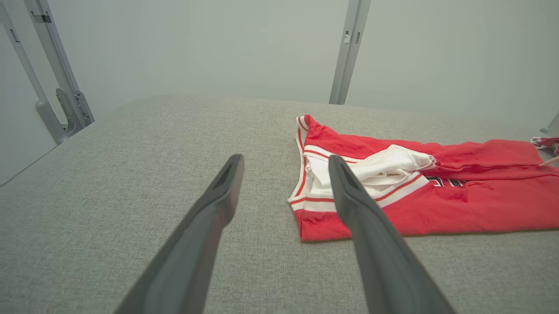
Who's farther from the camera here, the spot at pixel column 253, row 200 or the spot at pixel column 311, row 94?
spot at pixel column 311, row 94
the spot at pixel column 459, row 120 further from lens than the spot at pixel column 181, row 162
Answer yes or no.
Yes.
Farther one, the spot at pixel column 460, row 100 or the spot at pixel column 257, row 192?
spot at pixel column 460, row 100
